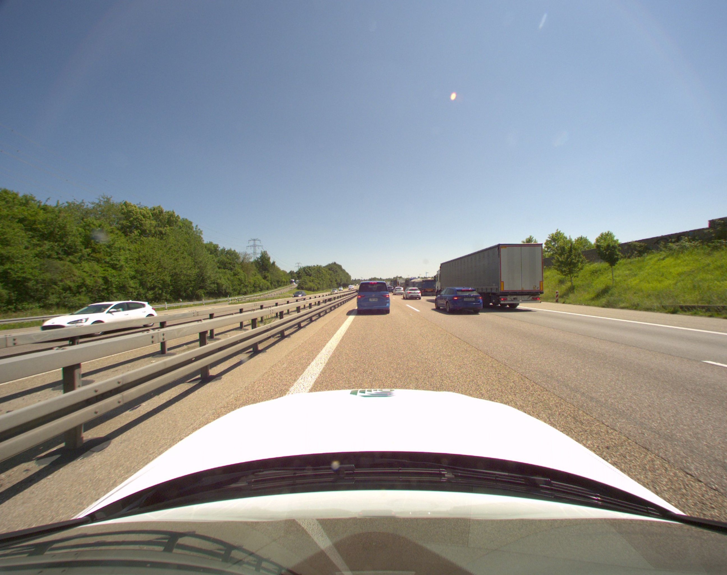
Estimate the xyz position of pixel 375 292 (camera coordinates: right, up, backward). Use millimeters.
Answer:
(387, -332, -14788)

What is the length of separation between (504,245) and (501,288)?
2453 mm

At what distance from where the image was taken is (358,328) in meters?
10.2

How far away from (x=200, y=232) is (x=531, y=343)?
70542 mm

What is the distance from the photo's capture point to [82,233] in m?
34.3

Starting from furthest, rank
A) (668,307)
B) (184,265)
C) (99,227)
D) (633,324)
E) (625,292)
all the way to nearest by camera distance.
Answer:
(184,265) > (99,227) > (625,292) > (668,307) > (633,324)

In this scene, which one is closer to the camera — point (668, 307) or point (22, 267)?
point (668, 307)

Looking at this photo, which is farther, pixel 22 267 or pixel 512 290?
pixel 22 267

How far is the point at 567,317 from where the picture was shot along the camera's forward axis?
12.5 metres

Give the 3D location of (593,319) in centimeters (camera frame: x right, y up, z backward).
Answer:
(967, -145, -1168)

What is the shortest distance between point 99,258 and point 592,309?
5111 centimetres

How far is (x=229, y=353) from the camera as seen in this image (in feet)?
15.7

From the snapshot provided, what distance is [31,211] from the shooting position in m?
30.7

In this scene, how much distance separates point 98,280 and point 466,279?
4080cm

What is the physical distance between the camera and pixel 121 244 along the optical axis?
42202 mm

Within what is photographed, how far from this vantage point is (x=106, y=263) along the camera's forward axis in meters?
35.2

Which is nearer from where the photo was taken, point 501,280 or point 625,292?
point 501,280

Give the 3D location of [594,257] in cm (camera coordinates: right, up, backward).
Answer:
(2706, 340, -3262)

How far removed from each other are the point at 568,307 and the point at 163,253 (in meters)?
53.0

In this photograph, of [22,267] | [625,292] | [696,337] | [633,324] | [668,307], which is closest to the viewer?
[696,337]

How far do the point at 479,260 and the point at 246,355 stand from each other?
16942 millimetres

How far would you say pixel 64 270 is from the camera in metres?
27.6

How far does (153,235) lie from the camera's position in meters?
51.6
